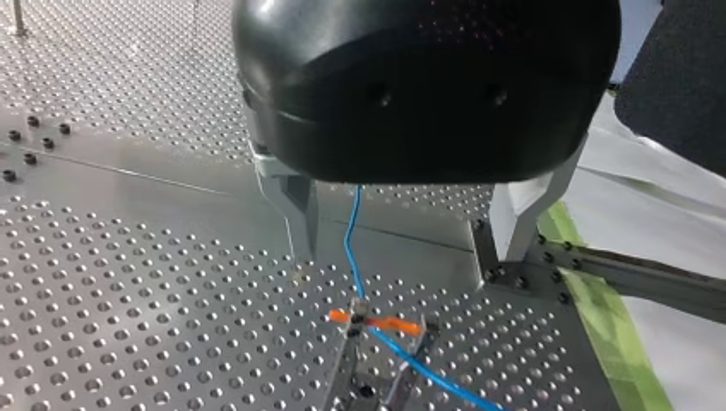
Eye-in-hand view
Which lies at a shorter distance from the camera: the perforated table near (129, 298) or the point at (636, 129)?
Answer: That would be the perforated table near (129, 298).
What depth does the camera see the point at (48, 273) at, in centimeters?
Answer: 36.8 centimeters or so.
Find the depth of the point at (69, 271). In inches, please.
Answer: The camera is 14.7 inches from the point at (69, 271).
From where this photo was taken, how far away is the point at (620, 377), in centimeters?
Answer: That's 42.5 centimeters.
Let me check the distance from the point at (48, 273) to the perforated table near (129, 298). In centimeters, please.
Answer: I'd say 5.9 centimeters.
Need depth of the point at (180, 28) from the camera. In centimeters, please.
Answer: 79.5 centimeters from the camera.
